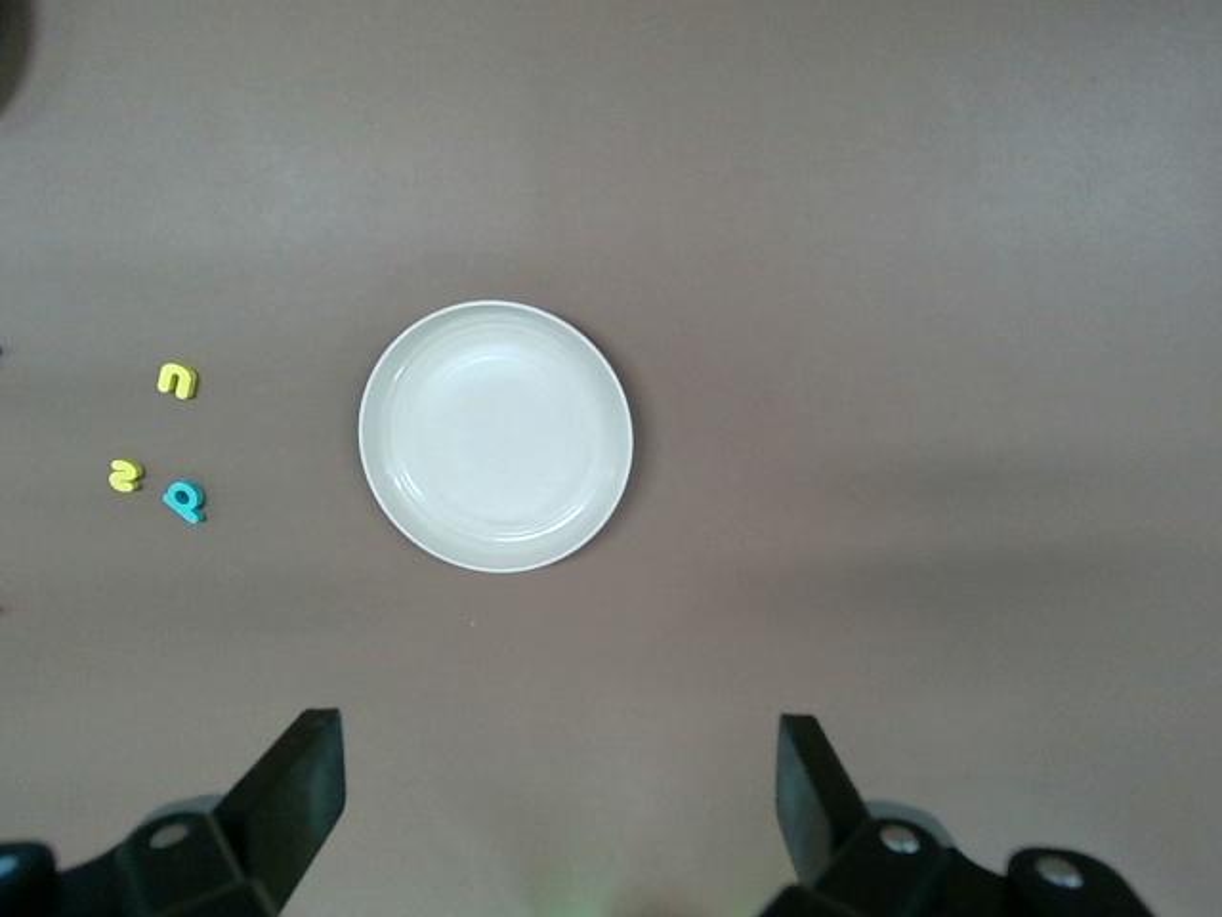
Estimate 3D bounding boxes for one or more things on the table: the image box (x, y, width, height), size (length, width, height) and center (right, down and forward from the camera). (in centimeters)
- white plate: [359, 302, 273, 271]; [19.5, 19.3, 1.9]; [-8.4, -1.4, 54.8] cm

